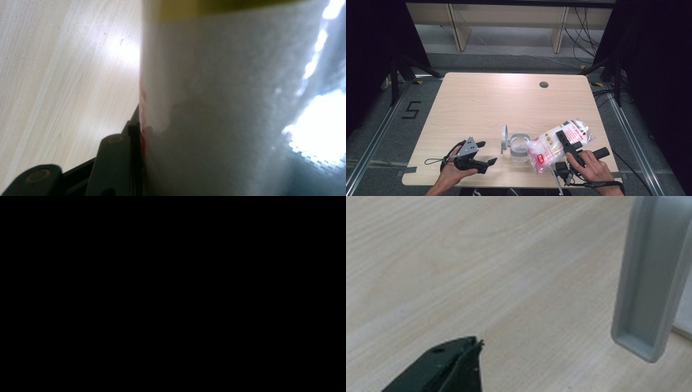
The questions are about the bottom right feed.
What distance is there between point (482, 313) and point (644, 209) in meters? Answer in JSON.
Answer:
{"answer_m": 0.111}
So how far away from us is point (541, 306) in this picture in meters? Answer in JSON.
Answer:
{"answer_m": 0.205}
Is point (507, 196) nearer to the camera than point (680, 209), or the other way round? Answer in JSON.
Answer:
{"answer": "point (680, 209)"}
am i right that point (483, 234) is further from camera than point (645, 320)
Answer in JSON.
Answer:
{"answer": true}
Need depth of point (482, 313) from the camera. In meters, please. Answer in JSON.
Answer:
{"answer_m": 0.206}
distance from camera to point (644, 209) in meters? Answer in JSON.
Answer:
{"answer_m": 0.118}
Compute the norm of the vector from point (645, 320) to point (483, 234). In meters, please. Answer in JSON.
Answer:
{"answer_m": 0.140}
